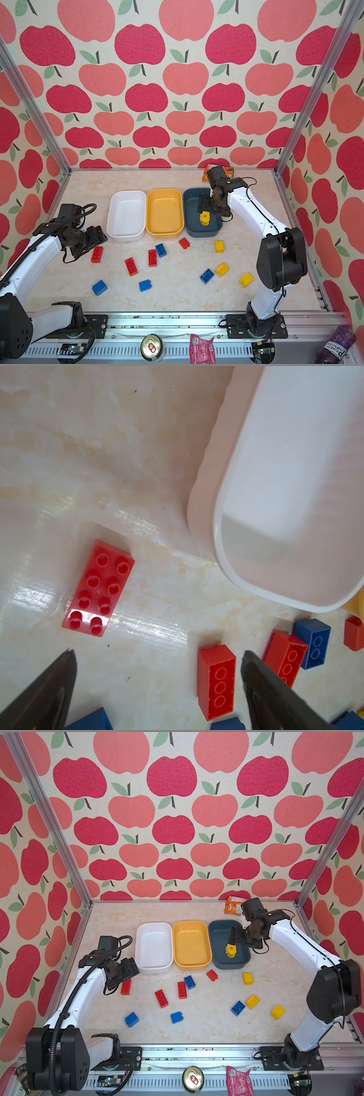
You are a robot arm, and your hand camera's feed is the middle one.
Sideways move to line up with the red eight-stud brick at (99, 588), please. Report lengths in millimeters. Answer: Seen from the wrist camera, the red eight-stud brick at (99, 588) is offset from the fingertips by 44 millimetres left.
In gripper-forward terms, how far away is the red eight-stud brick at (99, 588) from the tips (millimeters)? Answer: Depth-wise, along the approach, the red eight-stud brick at (99, 588) lies in front of the fingers by 64 millimetres.
